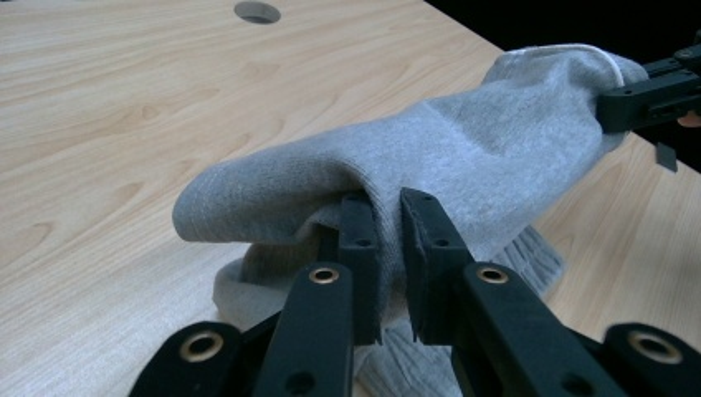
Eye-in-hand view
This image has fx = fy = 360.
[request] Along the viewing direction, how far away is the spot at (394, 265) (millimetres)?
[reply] That's 95 mm.
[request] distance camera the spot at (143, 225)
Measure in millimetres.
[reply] 212 mm.
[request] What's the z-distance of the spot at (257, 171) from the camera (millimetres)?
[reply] It's about 120 mm away.
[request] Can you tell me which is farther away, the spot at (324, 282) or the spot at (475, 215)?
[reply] Farther: the spot at (475, 215)
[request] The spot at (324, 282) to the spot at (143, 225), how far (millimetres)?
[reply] About 186 mm apart.
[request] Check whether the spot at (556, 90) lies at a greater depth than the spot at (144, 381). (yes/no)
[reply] Yes
